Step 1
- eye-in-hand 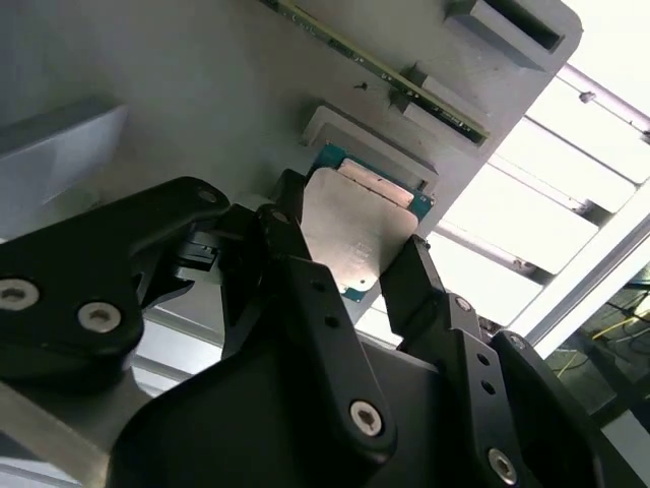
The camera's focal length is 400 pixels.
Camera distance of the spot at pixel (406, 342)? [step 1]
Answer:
About 12.5 cm
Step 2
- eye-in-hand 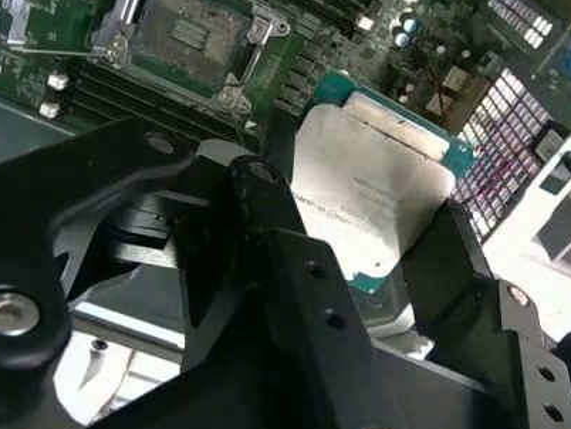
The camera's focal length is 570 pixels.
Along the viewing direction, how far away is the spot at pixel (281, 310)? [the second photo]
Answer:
About 8.0 cm
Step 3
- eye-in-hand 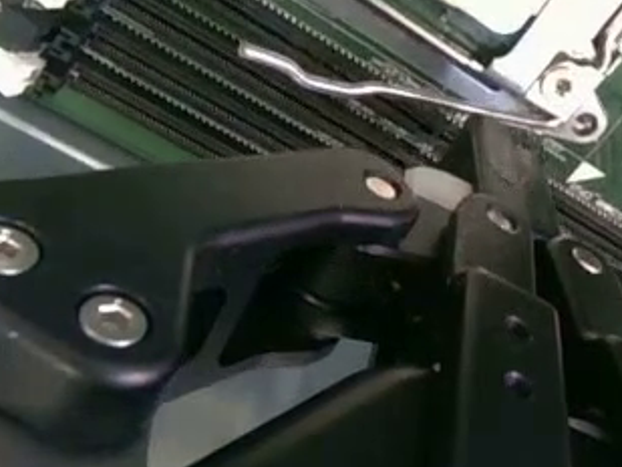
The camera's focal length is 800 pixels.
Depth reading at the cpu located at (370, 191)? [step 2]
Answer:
About 14.8 cm
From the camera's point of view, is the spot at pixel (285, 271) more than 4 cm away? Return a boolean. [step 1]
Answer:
True
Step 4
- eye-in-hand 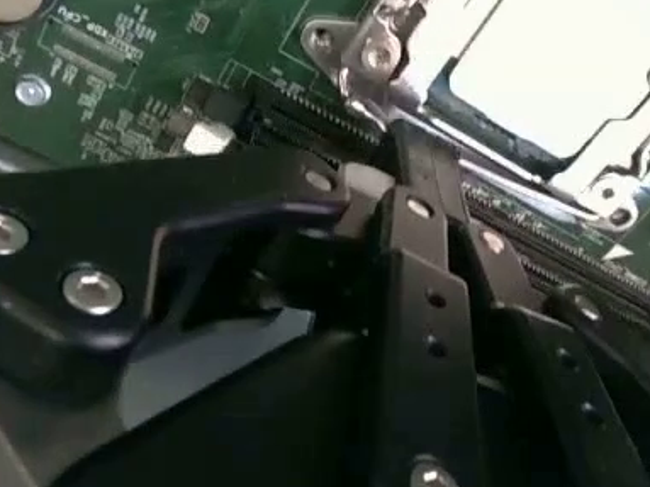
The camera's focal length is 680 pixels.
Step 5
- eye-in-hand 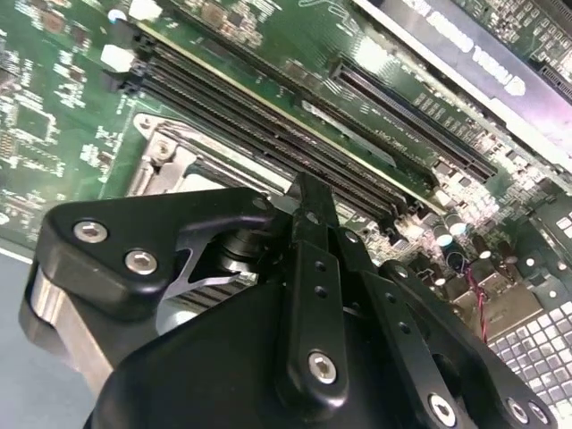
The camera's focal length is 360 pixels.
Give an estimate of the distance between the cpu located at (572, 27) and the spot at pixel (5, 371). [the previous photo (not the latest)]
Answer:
About 12.9 cm
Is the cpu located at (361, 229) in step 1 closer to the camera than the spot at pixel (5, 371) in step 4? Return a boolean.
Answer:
False
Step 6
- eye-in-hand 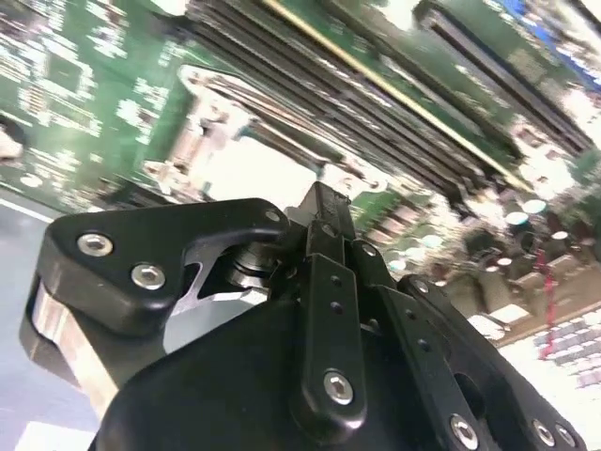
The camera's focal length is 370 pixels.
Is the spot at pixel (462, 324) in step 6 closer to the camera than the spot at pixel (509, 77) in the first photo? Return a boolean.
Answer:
True
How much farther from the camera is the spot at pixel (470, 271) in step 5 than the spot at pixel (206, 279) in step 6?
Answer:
8.1 cm
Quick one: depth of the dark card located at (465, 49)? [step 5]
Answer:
About 7.5 cm
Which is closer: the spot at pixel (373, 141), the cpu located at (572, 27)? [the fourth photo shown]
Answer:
The cpu located at (572, 27)
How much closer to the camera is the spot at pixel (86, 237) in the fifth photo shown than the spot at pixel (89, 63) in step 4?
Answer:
8.8 cm
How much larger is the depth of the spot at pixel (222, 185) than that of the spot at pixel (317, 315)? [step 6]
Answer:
About 10.1 cm
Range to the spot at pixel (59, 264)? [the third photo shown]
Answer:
About 8.0 cm
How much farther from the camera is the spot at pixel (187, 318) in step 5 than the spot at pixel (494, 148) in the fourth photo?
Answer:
8.0 cm
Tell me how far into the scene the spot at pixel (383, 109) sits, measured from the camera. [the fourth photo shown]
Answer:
About 16.0 cm
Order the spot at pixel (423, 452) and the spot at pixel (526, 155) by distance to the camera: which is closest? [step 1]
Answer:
The spot at pixel (423, 452)
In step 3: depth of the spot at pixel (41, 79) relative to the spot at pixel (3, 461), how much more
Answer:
About 9.2 cm
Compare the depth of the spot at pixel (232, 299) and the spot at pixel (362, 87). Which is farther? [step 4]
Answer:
The spot at pixel (362, 87)
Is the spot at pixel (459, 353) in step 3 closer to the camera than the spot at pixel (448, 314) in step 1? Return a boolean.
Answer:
True
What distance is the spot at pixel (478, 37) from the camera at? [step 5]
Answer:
About 7.4 cm
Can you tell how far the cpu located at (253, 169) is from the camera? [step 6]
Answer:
About 17.2 cm
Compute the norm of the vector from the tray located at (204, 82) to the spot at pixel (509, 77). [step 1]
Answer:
About 11.9 cm
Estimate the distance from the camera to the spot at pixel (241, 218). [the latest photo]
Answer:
About 10.5 cm
